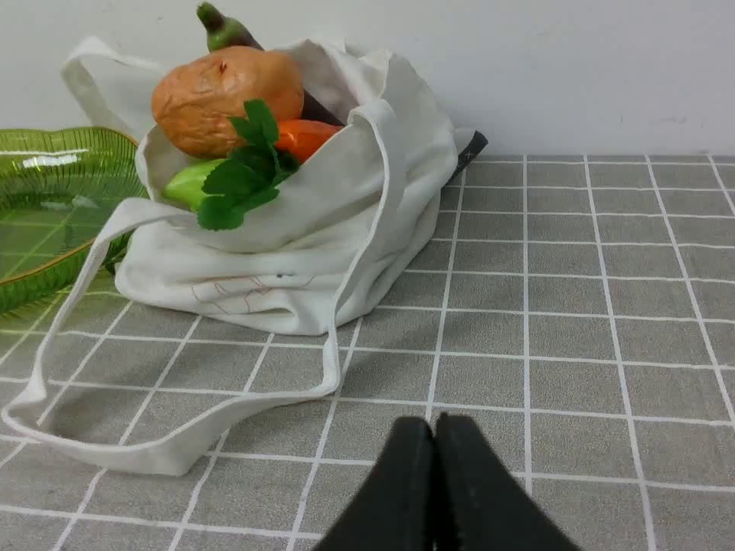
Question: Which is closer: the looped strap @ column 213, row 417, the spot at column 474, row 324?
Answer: the looped strap @ column 213, row 417

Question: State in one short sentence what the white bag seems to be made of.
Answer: The bag seems to be made of soft fabric.

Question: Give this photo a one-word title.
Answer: Groceries

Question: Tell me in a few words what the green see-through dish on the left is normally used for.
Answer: Holding or serving food

